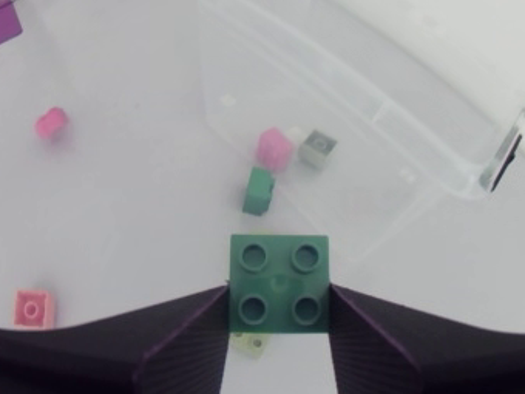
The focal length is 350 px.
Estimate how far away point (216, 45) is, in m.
0.270
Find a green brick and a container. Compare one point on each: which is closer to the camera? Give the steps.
Green brick: at (278, 263), depth ~ 10.5 cm
Container: at (331, 59), depth ~ 18.8 cm
Depths: 10.5 < 18.8
Answer: green brick
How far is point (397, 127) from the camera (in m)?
0.176
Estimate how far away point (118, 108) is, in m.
0.370
